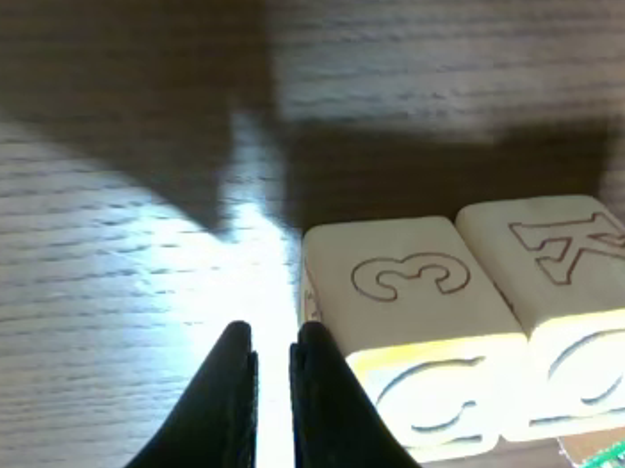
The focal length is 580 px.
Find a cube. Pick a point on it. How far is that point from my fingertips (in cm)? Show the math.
Where the fingertips would meet: pixel (263, 355), depth ≈ 9.5 cm
Cube: pixel (611, 315), depth ≈ 8.7 cm
Forward = object depth - fingertip depth = 8.7 - 9.5 = -0.8 cm
Right of the fingertips ≈ 5.3 cm
Down from the fingertips ≈ -0.9 cm
Total distance = sqrt(forward^2 + right^2 + down^2) = sqrt((-0.8)^2 + 5.3^2 + (-0.9)^2) = 5.4 cm
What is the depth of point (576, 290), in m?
0.091
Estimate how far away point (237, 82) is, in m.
0.093
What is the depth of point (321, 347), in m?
0.082
